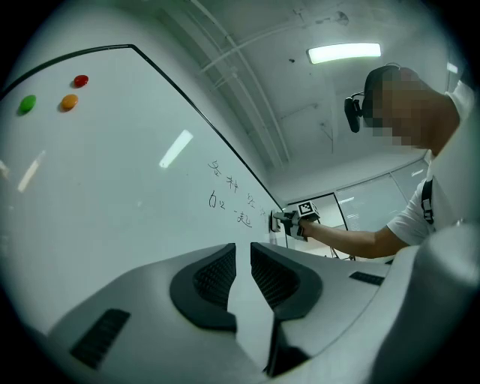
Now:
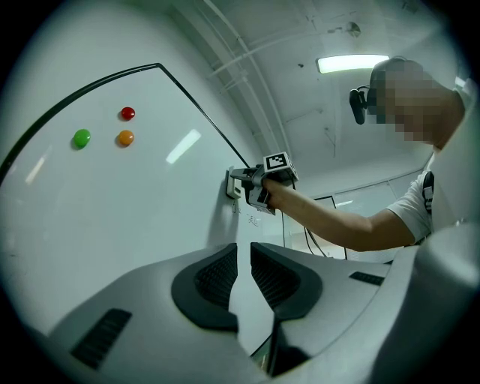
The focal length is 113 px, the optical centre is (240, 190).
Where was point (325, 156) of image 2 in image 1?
[324, 152]
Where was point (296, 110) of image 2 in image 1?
[290, 106]
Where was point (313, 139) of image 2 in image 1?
[309, 135]
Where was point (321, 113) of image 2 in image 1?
[316, 108]
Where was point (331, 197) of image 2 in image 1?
[333, 194]
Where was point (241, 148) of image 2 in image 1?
[235, 146]
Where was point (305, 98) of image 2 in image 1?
[299, 93]
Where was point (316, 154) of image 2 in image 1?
[313, 151]
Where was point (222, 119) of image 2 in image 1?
[212, 116]
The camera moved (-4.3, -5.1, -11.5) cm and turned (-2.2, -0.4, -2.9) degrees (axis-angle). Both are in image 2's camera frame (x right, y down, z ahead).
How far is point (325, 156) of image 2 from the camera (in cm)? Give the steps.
In image 1: (324, 152)
Lens distortion: too large to triangulate
Estimated depth ≈ 225.7 cm
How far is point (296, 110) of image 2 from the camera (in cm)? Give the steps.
In image 1: (290, 106)
Lens distortion: too large to triangulate
Estimated depth ≈ 173.5 cm
